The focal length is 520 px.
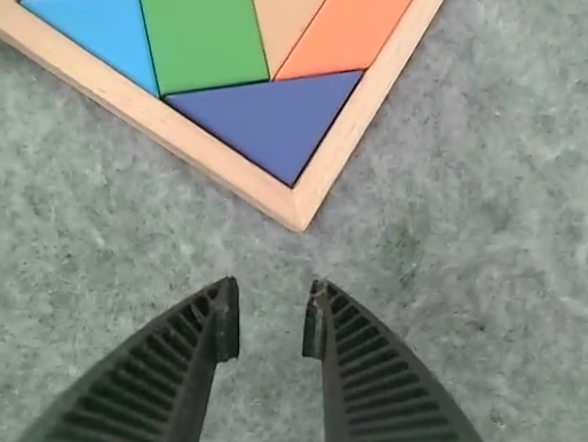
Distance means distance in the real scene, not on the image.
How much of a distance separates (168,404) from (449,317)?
13.3 cm

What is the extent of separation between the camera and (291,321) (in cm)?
17.9

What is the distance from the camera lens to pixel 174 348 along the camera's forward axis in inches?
4.10

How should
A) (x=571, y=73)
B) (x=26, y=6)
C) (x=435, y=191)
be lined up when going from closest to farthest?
(x=26, y=6), (x=435, y=191), (x=571, y=73)

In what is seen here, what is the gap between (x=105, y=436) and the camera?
80mm

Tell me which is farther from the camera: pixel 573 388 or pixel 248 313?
pixel 573 388

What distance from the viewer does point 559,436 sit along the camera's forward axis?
8.15 inches

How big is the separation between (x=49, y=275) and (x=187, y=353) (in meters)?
0.077

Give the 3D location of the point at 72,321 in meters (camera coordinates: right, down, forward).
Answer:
(-0.069, 0.031, 0.159)

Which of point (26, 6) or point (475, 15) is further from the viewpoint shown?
point (475, 15)

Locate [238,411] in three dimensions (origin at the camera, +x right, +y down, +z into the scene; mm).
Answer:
(-18, 62, 172)

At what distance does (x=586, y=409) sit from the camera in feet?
0.694

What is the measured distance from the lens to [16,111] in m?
0.158

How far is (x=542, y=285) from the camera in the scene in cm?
20.9

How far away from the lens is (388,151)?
19.6 centimetres

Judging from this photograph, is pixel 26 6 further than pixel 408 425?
Yes

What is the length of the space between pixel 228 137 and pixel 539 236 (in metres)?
0.129

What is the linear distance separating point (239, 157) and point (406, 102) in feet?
0.235

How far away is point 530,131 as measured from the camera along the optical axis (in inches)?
8.39

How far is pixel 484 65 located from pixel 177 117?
12.4cm

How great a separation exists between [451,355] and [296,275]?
0.066m

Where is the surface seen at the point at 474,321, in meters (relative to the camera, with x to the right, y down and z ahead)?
(0.067, 0.037, 0.200)

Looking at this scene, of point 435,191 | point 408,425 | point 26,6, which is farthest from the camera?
point 435,191
